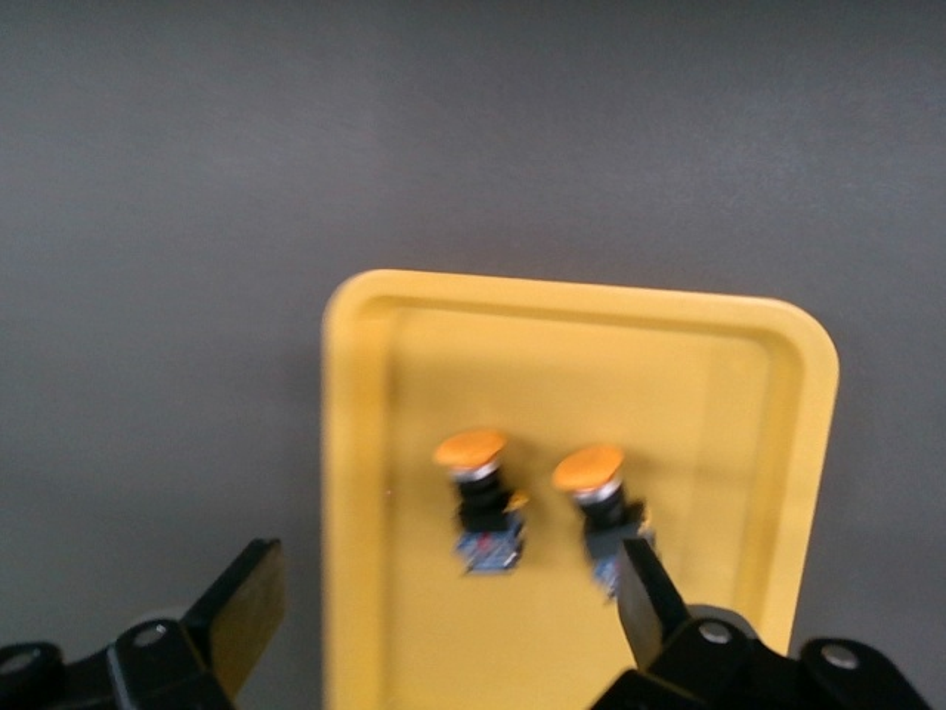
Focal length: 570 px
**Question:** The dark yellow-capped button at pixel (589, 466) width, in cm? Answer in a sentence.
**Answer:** Width-wise, the dark yellow-capped button at pixel (589, 466) comes in at 3.8 cm.

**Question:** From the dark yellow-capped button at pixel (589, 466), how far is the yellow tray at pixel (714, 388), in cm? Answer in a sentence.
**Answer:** As the crow flies, the dark yellow-capped button at pixel (589, 466) to the yellow tray at pixel (714, 388) is 8.0 cm.

